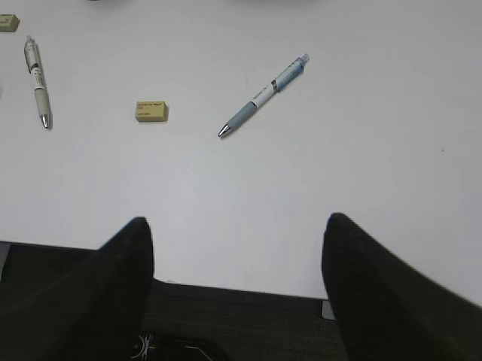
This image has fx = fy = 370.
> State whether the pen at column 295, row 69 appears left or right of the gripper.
right
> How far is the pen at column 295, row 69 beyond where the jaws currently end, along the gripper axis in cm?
33.1
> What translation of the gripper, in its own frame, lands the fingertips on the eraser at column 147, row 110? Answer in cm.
9.5 to the left, 4.0 down, 30.3 forward
